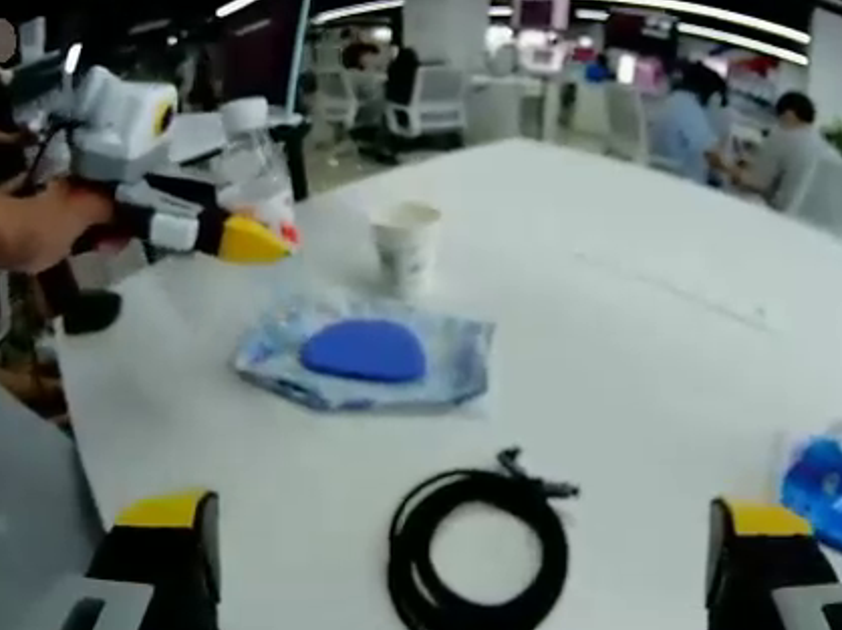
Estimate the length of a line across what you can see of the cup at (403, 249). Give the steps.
Physical size ≈ 5.7 cm
Endpoints: (377, 249), (436, 249)
Size in pixels = 436 - 377 = 59 px
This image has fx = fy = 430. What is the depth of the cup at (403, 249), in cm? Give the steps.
Distance = focal length · physical size / size in pixels = 430 · 5.7 / 59 = 41.5 cm
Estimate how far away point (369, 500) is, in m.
0.247
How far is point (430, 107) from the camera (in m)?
3.003
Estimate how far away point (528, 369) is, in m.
0.353
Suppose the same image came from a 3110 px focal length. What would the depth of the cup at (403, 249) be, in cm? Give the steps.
Distance = focal length · physical size / size in pixels = 3110 · 5.7 / 59 = 300.5 cm
